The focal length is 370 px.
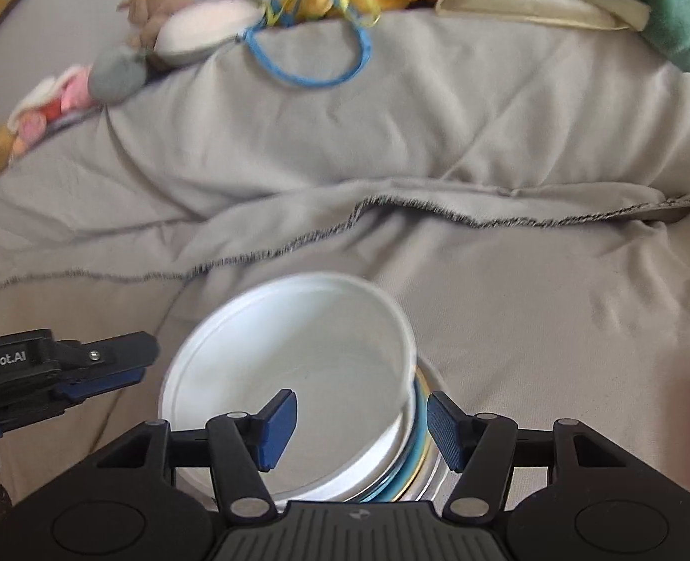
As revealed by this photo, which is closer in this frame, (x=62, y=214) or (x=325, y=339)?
(x=325, y=339)

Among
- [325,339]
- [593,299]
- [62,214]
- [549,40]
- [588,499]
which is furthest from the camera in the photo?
[62,214]

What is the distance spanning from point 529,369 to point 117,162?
726 mm

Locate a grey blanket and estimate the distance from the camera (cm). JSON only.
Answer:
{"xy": [530, 283], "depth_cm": 35.1}

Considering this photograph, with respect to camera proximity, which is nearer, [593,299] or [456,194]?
[593,299]

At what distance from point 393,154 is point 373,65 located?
0.131 meters

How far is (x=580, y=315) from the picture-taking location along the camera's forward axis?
0.306 m

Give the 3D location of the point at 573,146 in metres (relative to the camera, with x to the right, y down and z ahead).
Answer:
(0.318, -0.197, 0.430)

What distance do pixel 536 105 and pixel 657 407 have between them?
1.284 ft

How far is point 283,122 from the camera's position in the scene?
0.504m

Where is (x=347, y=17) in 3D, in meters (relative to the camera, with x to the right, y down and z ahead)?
(-0.001, -0.345, 0.400)

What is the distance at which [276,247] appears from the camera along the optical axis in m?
0.492

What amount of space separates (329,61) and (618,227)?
0.438m

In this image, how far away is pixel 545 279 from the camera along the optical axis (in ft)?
1.148

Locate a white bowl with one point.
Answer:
(305,368)

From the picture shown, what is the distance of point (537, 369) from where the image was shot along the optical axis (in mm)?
278

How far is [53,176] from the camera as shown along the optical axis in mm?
639

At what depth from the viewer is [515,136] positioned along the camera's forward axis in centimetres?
44.3

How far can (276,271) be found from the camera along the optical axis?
454 millimetres
